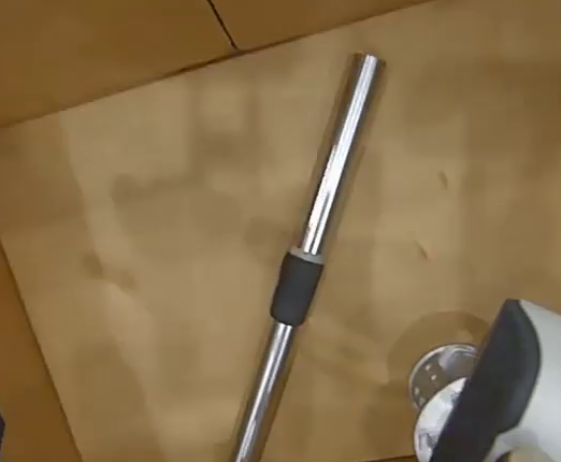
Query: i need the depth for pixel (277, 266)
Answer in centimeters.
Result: ~26.6 centimeters
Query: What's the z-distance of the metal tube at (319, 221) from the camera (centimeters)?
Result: ~25.4 centimeters
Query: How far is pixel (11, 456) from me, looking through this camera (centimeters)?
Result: ~23.4 centimeters
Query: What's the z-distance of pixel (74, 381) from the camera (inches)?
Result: ~11.1 inches
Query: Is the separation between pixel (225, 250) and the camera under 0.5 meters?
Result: yes
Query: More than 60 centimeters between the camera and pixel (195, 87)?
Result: no
